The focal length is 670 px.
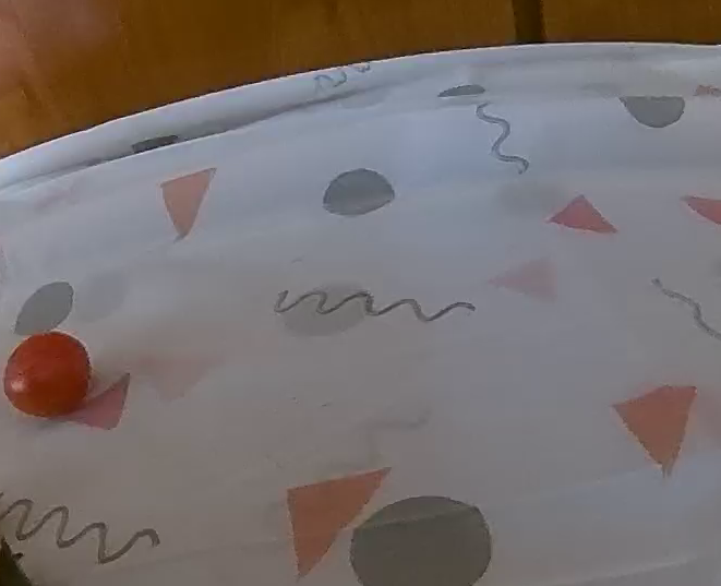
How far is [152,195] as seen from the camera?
28.3 centimetres

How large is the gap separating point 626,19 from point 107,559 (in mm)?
428

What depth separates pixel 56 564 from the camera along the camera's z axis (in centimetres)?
14.9

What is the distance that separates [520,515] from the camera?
138mm

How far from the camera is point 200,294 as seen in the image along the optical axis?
24.7 cm

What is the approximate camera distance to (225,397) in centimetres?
19.3

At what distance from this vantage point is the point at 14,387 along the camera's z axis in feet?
0.646

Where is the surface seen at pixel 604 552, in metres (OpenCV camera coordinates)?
(0.052, 0.052, 0.125)

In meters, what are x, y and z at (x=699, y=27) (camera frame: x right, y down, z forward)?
(0.224, -0.198, 0.396)

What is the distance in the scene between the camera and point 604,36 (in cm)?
40.5

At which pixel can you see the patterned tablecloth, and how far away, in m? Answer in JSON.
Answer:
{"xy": [602, 429], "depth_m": 0.156}

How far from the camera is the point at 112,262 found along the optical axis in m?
0.279

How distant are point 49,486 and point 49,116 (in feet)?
1.070

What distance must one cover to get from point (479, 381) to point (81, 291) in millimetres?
176

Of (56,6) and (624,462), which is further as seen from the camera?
(56,6)

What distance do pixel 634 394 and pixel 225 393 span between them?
0.382 feet

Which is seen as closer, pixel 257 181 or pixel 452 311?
pixel 452 311

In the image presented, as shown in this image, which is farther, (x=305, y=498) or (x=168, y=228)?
(x=168, y=228)
